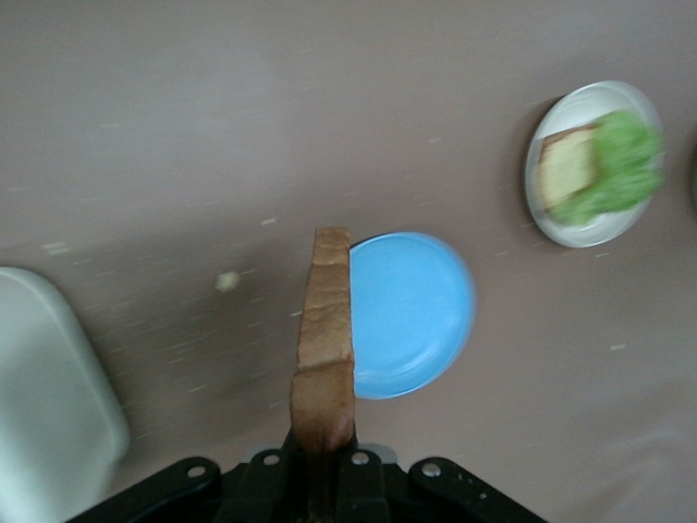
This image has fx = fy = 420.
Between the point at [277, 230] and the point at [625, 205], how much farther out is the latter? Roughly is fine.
Roughly 9cm
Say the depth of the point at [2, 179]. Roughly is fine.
Roughly 36cm
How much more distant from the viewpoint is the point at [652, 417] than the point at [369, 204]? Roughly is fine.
Roughly 23cm
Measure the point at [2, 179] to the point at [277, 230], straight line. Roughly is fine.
Roughly 24cm
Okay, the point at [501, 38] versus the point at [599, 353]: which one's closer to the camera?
The point at [501, 38]
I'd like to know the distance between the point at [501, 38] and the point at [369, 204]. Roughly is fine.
Roughly 24cm
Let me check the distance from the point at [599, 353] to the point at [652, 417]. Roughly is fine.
Roughly 19cm
